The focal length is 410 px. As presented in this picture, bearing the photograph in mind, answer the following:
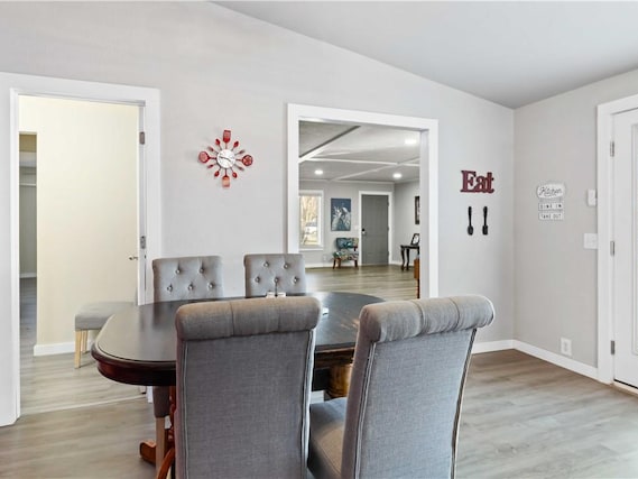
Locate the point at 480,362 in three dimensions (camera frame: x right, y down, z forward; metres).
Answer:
(1.41, 1.08, 3.68)

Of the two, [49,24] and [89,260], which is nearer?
[49,24]

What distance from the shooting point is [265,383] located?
1193 mm

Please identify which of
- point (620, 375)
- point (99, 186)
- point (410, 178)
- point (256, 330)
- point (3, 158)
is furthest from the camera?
point (410, 178)

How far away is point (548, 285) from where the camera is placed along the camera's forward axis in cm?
377

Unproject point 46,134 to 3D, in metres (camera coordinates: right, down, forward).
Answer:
(-2.56, -0.99, 3.81)

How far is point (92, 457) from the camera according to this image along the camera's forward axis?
83.6 inches

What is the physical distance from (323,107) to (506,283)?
96.9 inches

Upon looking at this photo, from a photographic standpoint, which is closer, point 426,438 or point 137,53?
point 426,438

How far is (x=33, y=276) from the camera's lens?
883 cm

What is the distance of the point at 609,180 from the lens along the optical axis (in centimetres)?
322

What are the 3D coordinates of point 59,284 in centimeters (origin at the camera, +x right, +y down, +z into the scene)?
(-249, 43, 390)

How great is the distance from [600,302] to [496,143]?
1.68 m

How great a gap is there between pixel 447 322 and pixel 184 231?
219 cm

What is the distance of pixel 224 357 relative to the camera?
1.13m

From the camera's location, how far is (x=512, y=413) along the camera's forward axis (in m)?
2.68

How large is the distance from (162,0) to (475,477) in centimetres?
345

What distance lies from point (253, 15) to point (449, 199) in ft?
7.40

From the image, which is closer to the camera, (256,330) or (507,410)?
(256,330)

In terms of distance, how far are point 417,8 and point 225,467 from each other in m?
2.77

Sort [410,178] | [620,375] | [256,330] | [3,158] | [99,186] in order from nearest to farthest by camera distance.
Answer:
[256,330] → [3,158] → [620,375] → [99,186] → [410,178]

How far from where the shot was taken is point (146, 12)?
2812 millimetres

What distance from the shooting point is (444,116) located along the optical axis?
3.82m
